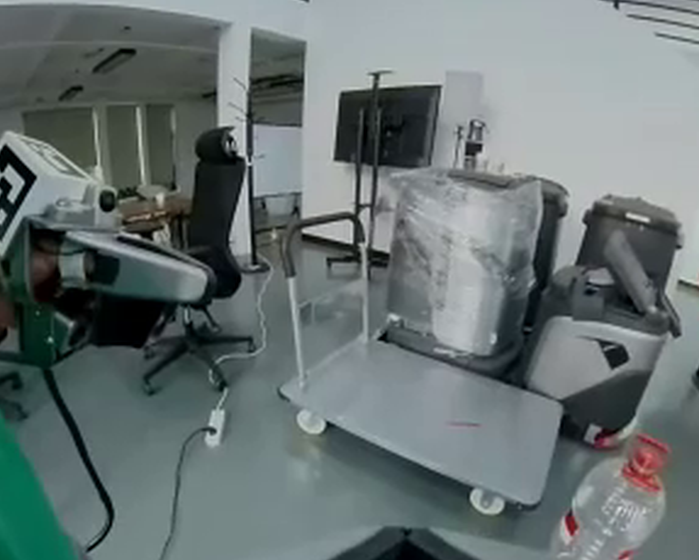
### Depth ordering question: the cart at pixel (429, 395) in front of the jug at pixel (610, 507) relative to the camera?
no

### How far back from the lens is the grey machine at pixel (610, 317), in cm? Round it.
119 cm

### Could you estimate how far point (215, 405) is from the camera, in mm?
1643 mm

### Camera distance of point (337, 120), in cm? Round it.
359 cm

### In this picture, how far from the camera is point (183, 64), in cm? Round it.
491 cm

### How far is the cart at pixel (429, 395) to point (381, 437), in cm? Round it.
33 cm

